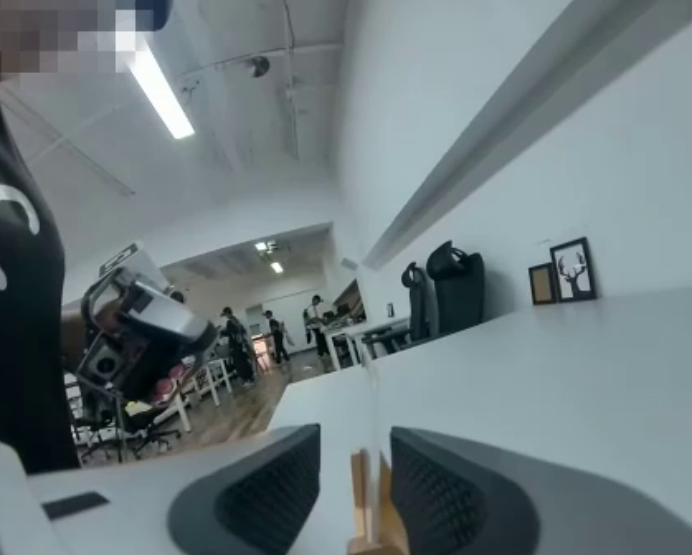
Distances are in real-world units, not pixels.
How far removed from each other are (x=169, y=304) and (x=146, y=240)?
3.573 metres

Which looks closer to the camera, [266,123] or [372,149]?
[372,149]

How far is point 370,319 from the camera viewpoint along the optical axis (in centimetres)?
309.4

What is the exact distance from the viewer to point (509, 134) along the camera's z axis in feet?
2.577

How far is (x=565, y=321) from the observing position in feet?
1.630

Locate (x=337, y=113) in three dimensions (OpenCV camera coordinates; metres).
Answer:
(-0.096, -1.633, 2.300)

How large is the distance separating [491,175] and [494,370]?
0.887m

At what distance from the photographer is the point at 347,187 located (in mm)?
2661

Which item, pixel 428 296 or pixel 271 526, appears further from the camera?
pixel 428 296

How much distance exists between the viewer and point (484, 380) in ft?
1.200

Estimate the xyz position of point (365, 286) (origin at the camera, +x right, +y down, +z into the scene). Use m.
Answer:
(0.236, 0.107, 3.007)

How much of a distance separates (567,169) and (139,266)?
1036 mm

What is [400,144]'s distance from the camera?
1.338m

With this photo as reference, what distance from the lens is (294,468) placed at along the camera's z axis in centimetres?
7.9

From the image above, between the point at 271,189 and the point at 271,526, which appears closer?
the point at 271,526

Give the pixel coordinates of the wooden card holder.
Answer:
(374, 549)

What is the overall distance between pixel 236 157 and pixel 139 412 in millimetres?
3268

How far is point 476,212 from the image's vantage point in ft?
3.574
